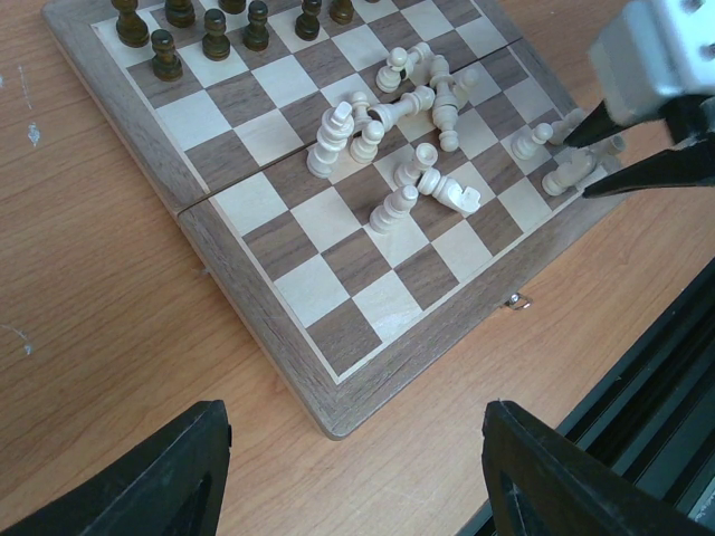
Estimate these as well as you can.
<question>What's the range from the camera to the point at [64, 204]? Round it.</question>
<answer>approximately 9 inches</answer>
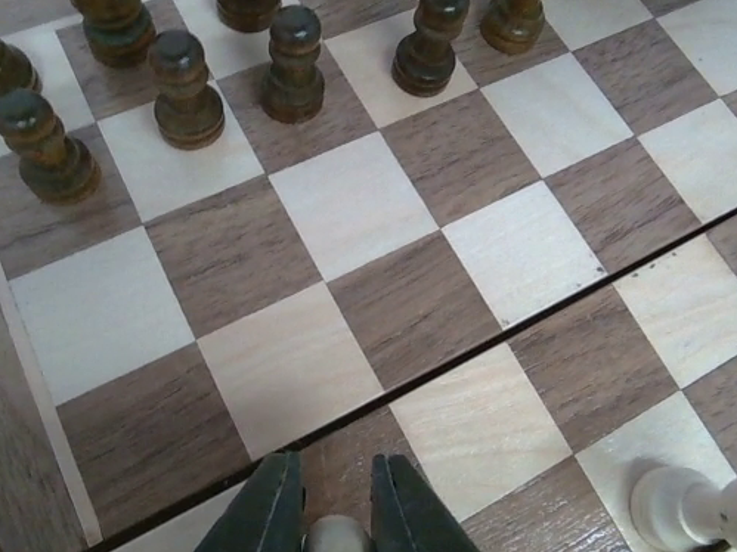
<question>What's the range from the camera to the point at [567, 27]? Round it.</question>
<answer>approximately 6 inches</answer>
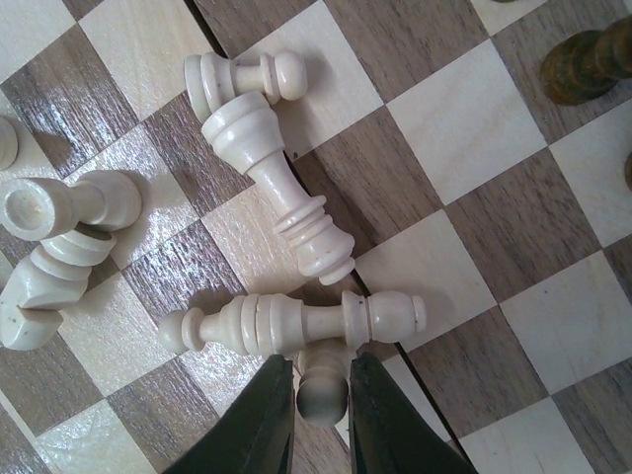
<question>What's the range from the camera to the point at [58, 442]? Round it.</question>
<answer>approximately 5 inches</answer>
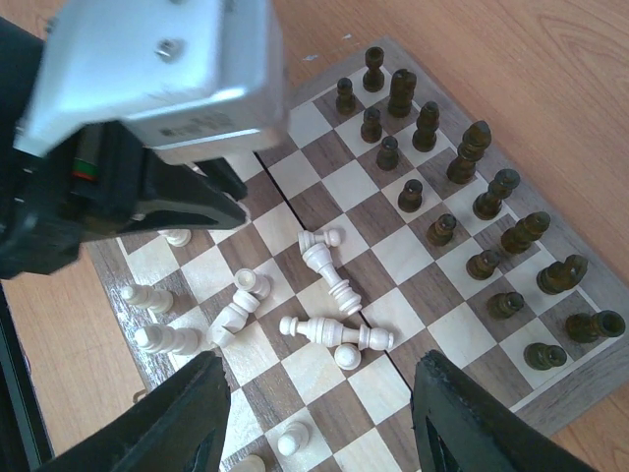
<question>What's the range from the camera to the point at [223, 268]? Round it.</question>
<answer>approximately 10 inches</answer>
